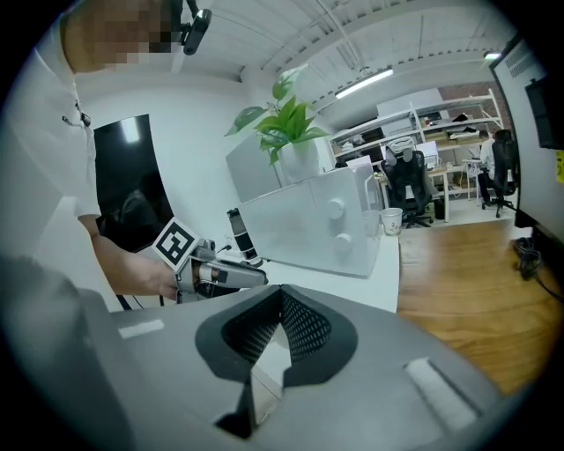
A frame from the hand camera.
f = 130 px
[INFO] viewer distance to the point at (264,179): 94cm
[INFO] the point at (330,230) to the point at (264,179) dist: 77cm
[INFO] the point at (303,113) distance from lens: 25cm
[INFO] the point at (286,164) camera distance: 28cm
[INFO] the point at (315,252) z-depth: 34cm
